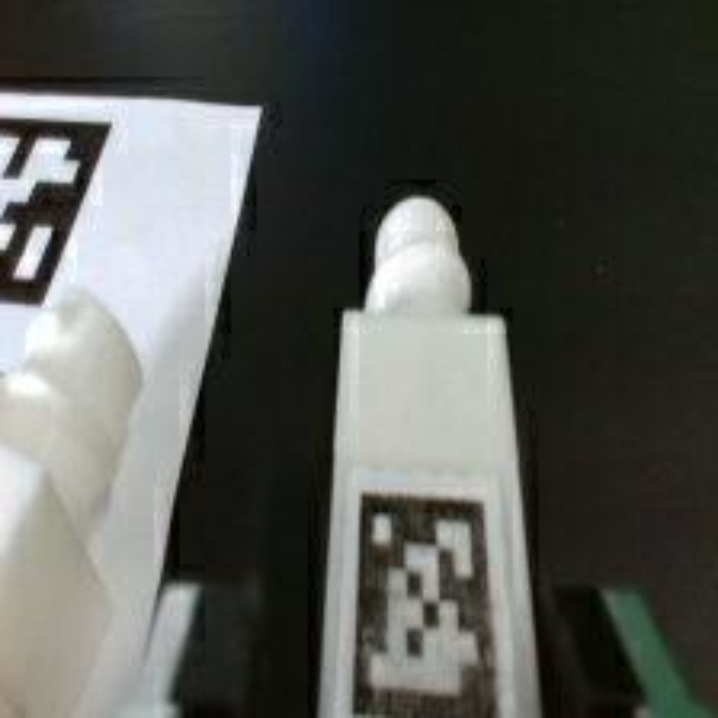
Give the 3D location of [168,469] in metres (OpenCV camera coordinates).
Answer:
(-0.047, 0.016, 0.121)

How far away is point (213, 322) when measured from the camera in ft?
0.46

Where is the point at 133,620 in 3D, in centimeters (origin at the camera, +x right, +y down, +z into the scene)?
(-4.9, 3.2, 10.7)

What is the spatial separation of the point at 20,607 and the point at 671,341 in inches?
5.82

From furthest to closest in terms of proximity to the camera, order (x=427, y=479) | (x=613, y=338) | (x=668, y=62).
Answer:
1. (x=668, y=62)
2. (x=613, y=338)
3. (x=427, y=479)

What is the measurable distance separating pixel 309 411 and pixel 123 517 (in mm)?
44

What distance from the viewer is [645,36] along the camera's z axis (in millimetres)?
190

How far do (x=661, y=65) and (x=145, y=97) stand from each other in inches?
7.25

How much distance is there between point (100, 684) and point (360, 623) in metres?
0.06

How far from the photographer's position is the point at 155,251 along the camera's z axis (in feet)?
0.49

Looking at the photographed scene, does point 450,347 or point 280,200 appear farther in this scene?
point 280,200

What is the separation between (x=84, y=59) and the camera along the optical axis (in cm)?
19.1

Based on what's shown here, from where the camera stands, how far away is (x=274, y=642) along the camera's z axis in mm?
104

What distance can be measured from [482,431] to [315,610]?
44 millimetres

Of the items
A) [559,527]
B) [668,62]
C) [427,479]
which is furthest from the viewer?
[668,62]

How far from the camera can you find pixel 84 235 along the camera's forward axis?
0.15 metres

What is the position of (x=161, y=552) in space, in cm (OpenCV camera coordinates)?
(-4.5, 2.5, 11.3)

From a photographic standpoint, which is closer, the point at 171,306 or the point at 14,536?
the point at 14,536

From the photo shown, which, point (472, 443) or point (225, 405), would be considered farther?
point (225, 405)

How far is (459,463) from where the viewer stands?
0.268 feet

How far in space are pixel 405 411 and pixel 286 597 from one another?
0.131 ft

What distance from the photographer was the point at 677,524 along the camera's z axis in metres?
0.11

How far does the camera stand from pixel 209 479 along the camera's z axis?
12.0cm
